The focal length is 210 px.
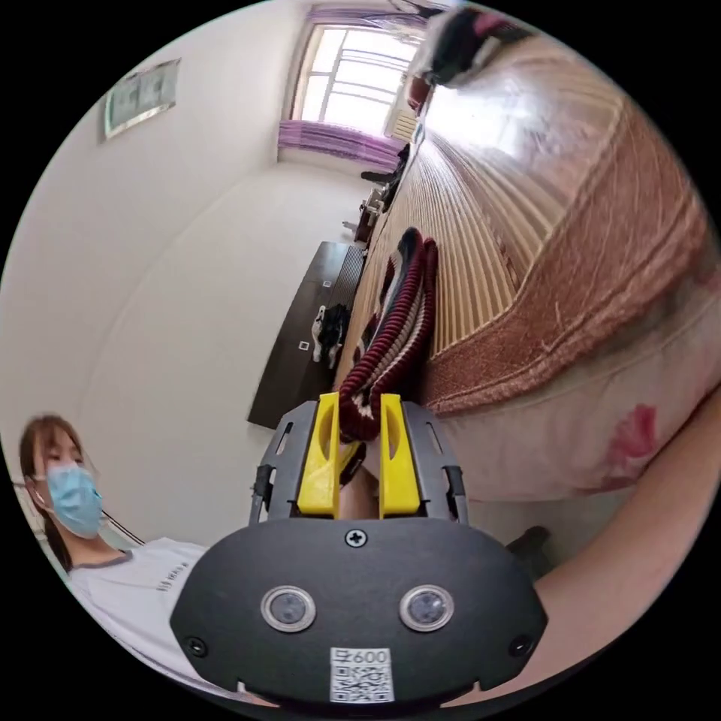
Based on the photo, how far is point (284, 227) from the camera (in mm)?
2910

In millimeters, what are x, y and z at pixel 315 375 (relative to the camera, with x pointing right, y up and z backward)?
(-461, -65, -2234)

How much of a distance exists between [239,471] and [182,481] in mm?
727

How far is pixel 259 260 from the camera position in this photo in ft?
8.610

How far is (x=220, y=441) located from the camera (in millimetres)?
1882

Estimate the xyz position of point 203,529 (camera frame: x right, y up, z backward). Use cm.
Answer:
(-167.6, -171.6, -153.1)

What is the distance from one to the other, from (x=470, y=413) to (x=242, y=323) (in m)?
2.665

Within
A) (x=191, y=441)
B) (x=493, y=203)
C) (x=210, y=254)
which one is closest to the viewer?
(x=493, y=203)

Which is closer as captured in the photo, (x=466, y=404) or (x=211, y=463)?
(x=466, y=404)

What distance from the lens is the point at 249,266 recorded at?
256.2 centimetres

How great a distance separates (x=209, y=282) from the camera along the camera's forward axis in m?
2.346

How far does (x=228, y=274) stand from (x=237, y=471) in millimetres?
2492

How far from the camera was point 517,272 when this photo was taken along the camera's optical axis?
16.0cm

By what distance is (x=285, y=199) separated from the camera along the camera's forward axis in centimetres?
314.7

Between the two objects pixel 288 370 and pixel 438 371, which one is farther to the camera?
pixel 288 370

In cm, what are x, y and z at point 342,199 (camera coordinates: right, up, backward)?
(-33.9, 337.7, -343.8)

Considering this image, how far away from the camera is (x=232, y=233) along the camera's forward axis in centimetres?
266.8

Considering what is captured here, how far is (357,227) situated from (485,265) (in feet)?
11.830

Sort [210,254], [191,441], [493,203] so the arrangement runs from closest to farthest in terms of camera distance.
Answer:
1. [493,203]
2. [191,441]
3. [210,254]

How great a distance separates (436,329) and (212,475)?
8.171 feet

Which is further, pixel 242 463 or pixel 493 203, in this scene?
pixel 242 463

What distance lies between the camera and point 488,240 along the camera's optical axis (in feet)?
0.699

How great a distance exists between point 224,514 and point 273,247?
3526 millimetres
